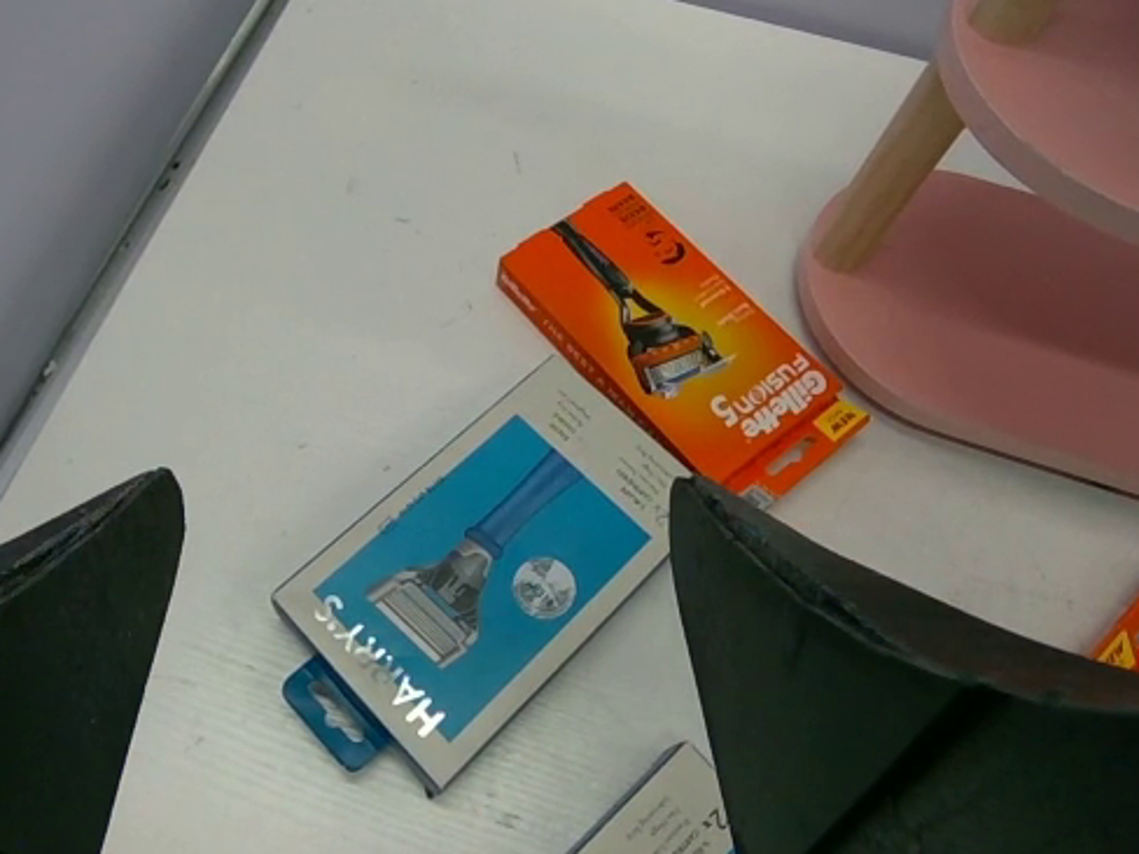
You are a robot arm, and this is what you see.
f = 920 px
* **the box seen at x=456, y=596 breadth:** 4.3 inches
* **the orange pack seen at x=638, y=309 end-to-end length:** 7.6 inches
* **the box seen at x=456, y=596 size along longest axis:** 8.1 inches
* **closer one (the orange pack seen at x=638, y=309, the box seen at x=456, y=596):** the box
